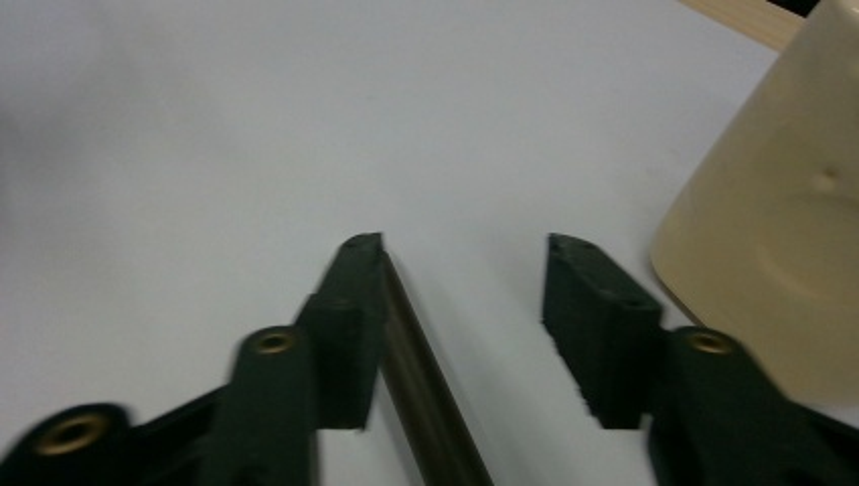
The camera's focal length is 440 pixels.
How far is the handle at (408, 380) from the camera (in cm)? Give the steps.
Real span: about 1.8 cm
Edges: (388, 390), (438, 367)
Apparent span = sqrt((438 - 388)^2 + (390 - 367)^2) = 55 px
Distance from the camera = focal length * real span / apparent span = 440 * 1.8 / 55 = 14.4 cm
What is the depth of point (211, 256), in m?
0.188
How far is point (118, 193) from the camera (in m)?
0.209
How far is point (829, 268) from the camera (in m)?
0.114
